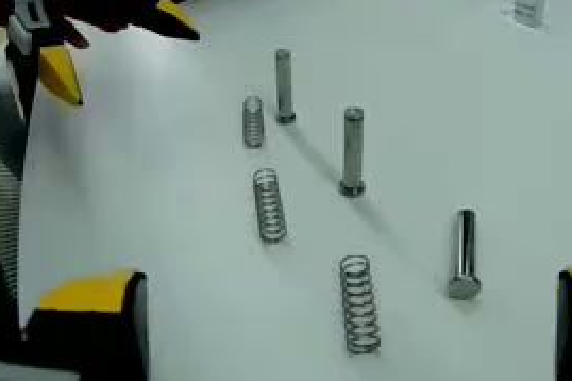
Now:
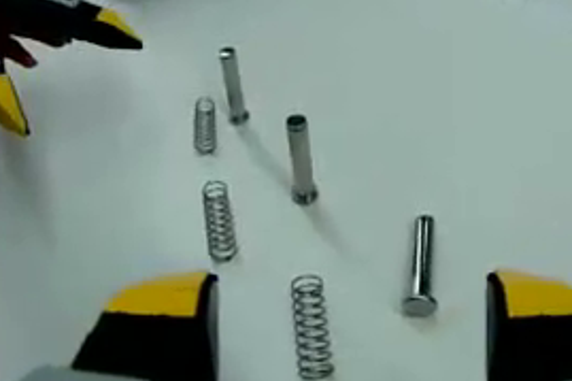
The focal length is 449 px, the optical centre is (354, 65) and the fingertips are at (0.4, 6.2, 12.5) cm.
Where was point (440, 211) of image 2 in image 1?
[478, 207]
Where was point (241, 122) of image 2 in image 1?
[288, 122]
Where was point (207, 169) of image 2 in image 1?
[255, 159]
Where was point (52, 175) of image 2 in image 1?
[93, 152]
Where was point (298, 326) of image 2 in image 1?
[345, 303]
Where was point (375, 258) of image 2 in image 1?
[419, 246]
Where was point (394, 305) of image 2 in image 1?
[438, 287]
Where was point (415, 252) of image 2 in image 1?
[458, 242]
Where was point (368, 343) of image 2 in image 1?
[413, 322]
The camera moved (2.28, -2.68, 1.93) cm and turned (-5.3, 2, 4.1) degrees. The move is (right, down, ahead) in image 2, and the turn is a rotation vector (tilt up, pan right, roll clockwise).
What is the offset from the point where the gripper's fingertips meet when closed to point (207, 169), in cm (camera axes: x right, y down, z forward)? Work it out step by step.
Same point in image 1: (255, 159)
Lens distortion: small
With the camera's turn undone = (255, 159) rotated by (5.3, -2, -4.1) degrees = (246, 124)
Shift in y = 124 - 169 = -45 px
Pixels from centre = 124 - 65 = 59 px
Depth = (focal length · move down - pixels from centre · move ahead) / shift = (449 · (-2.68) - 59 · 1.93) / (-45) = (-1203.32 - 113.87) / (-45) = -1317.19 / (-45) = 29.3 cm
Right of the camera ≈ -10.2 cm
Down from the camera ≈ 7.1 cm
From the fingertips = (right, down, depth) - fingertips = (-10.2, 7.1, 29.3) - (0.4, 6.2, 12.5) = (-10.6, 0.9, 16.8) cm
Would closing now pinch that exact spot? no
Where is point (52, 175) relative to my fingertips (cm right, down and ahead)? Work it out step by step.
Same point in image 1: (93, 152)
Lens distortion: too large to triangulate
Depth by eye ≈ 26.9 cm
Right of the camera ≈ -22.2 cm
Down from the camera ≈ 8.1 cm
From the fingertips = (right, down, depth) - fingertips = (-22.2, 8.1, 26.9) - (0.4, 6.2, 12.5) = (-22.6, 1.9, 14.4) cm
Would closing now pinch that exact spot? no
